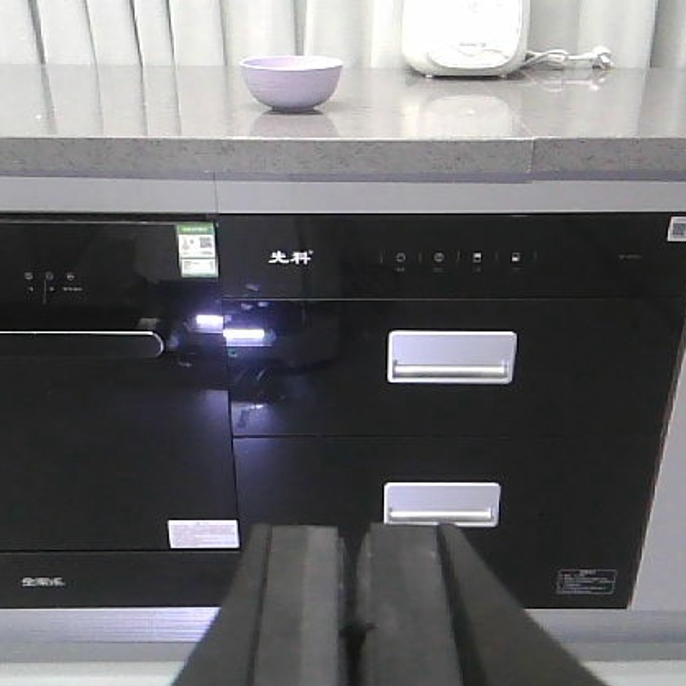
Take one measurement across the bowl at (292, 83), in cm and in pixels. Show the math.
Actual size ≈ 11.4 cm
Opposite edges: (246, 83), (337, 83)
Apparent size = 337 − 246 = 91 px
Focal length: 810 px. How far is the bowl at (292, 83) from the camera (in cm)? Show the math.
Depth = focal length × actual size / apparent size = 810 × 11.4 / 91 = 101.5 cm
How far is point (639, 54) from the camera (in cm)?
147.1
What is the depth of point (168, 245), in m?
0.971
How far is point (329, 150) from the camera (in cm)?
91.9
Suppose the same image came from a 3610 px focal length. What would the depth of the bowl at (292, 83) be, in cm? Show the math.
Depth = focal length × actual size / apparent size = 3610 × 11.4 / 91 = 452.2 cm
